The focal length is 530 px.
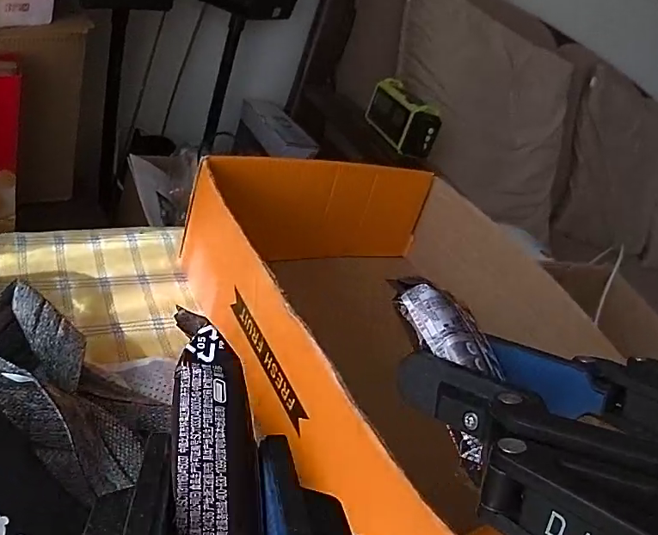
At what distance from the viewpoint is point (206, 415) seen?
4.15 inches

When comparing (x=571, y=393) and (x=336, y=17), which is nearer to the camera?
(x=571, y=393)

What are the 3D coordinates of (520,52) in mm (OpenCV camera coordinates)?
(460, -491, 1104)

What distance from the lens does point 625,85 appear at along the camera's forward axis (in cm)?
140.3

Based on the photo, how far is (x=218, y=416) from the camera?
4.16 inches

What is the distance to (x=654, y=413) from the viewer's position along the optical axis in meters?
0.149

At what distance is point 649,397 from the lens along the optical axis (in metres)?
0.151

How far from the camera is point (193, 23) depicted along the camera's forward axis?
955 millimetres

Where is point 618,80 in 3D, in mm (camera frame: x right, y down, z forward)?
(895, -565, 1364)

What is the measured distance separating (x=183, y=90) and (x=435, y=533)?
3.375ft

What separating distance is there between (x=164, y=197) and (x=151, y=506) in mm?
691

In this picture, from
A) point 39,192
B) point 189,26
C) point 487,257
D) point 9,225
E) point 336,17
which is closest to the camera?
point 487,257

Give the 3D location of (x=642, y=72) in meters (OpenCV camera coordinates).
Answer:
(1.245, -0.754, 1.694)

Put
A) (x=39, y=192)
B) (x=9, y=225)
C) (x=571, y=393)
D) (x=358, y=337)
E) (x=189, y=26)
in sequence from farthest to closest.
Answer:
(x=189, y=26), (x=39, y=192), (x=9, y=225), (x=358, y=337), (x=571, y=393)

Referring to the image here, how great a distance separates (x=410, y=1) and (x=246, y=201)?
77.8 cm

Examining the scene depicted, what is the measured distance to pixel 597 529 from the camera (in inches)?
3.23

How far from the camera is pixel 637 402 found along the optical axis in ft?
0.506

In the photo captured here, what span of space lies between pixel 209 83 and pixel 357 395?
882mm

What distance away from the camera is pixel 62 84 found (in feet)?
1.968

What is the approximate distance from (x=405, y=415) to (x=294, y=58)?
3.202 feet

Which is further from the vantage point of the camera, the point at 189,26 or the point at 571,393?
the point at 189,26

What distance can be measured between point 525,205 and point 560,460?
1147mm

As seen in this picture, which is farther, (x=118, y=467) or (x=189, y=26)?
(x=189, y=26)
